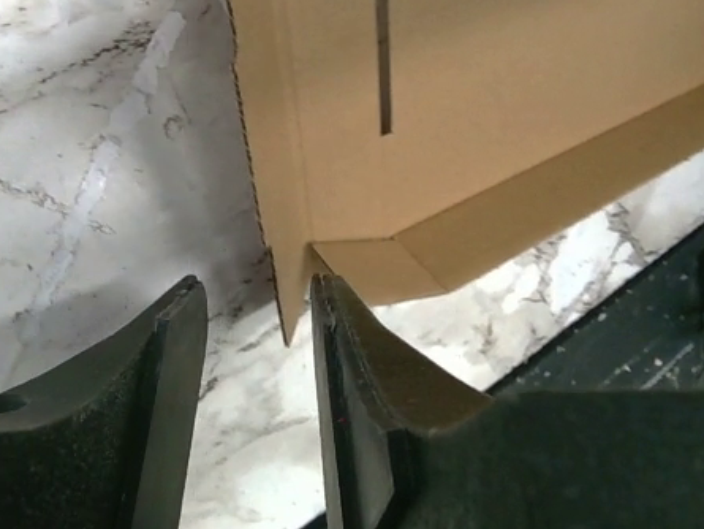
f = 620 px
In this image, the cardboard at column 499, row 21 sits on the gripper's right.
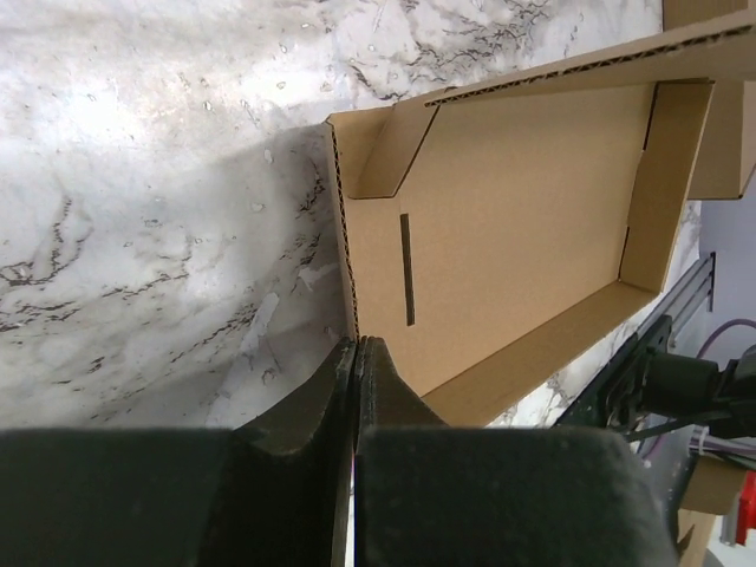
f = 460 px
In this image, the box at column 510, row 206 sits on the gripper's right.
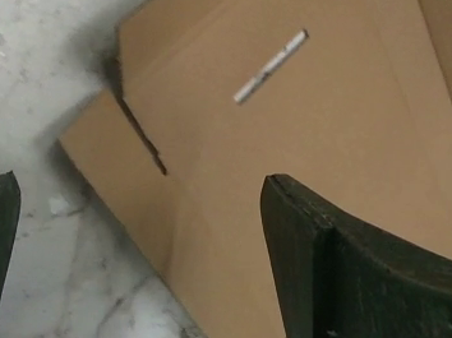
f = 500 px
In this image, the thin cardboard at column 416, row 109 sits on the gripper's right.
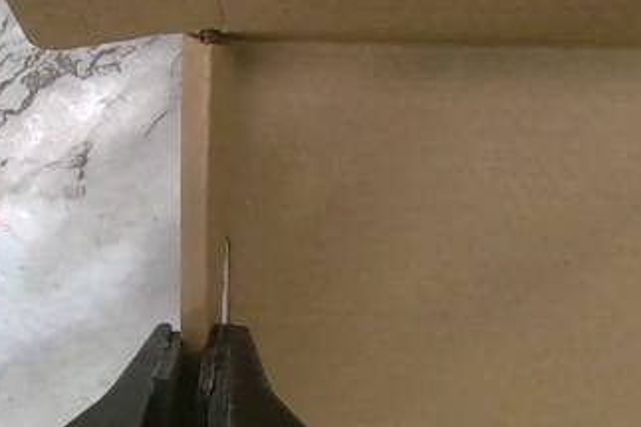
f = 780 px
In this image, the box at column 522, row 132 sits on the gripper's right.
